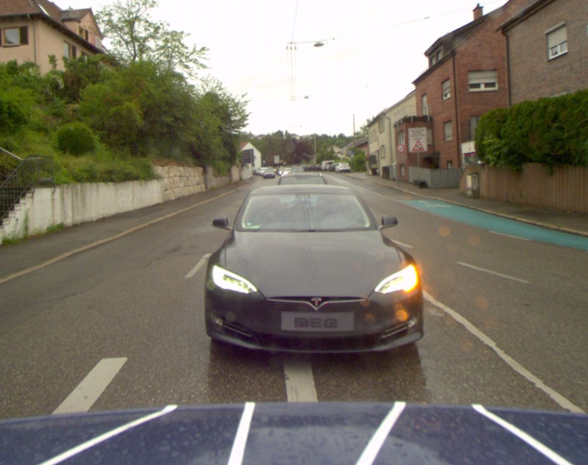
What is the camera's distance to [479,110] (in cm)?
2853

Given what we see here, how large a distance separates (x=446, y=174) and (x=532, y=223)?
1541 cm

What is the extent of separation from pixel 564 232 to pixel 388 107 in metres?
38.8

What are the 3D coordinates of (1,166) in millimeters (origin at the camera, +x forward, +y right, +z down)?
(12679, -9061, -2023)

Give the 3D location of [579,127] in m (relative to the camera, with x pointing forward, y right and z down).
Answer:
(13.83, 8.38, -3.21)

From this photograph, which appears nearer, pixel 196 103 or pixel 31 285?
pixel 31 285

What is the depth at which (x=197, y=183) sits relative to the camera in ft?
107

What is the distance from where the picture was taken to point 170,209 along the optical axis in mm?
20991

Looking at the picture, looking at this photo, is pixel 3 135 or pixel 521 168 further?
pixel 521 168

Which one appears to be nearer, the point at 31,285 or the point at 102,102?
the point at 31,285

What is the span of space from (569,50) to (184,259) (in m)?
18.2

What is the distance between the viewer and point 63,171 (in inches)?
586

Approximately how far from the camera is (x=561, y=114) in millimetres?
14446

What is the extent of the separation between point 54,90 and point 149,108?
22.2 feet

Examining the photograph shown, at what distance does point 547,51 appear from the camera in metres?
19.7

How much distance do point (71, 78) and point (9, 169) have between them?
13.1 meters

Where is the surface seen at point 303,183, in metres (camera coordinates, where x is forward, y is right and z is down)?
(13.05, 0.21, -1.49)

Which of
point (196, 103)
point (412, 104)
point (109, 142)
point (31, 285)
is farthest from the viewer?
point (412, 104)

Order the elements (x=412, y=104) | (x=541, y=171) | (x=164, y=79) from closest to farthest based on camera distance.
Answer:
(x=541, y=171)
(x=164, y=79)
(x=412, y=104)

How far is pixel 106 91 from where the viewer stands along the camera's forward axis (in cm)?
2197

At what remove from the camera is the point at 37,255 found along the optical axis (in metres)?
9.95

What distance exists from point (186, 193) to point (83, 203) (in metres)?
14.2

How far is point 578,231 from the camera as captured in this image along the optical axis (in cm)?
1238
